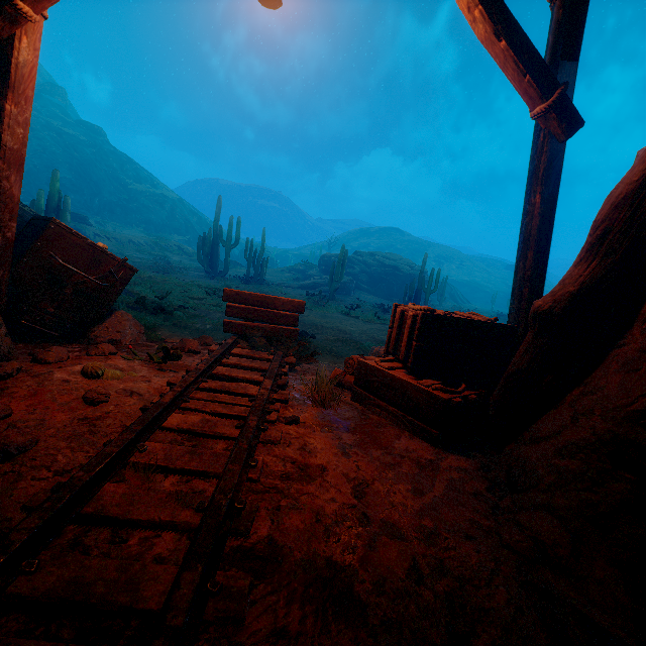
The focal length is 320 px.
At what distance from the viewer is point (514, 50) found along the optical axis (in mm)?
2785

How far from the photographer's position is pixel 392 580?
4.95 ft

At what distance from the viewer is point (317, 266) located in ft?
119

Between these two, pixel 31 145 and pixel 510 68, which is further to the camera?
pixel 31 145

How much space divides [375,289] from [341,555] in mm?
30091

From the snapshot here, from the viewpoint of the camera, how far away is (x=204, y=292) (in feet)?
44.0

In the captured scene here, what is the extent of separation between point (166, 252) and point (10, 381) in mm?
34067

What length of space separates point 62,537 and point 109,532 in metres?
0.19

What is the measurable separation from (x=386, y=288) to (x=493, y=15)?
2877 centimetres

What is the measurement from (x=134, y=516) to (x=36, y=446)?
2.85 feet

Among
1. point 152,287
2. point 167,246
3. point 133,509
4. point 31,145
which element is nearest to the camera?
point 133,509

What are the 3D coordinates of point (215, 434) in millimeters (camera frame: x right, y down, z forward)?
(-794, 823, 2385)

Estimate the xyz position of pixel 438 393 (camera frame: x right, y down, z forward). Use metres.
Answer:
(0.98, 0.59, 2.73)

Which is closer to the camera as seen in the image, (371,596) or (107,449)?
(371,596)

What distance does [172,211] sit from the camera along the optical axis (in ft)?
163

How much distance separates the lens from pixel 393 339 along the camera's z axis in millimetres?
3465

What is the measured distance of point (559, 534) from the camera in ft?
5.60

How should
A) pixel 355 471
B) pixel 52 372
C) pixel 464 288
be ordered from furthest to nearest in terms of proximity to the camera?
1. pixel 464 288
2. pixel 52 372
3. pixel 355 471

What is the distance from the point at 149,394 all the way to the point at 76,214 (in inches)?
1388

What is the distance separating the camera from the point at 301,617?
1.27 m

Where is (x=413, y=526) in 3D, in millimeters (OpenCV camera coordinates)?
(514, 1157, 1837)

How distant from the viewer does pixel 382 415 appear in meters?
3.15

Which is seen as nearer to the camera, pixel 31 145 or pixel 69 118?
pixel 31 145
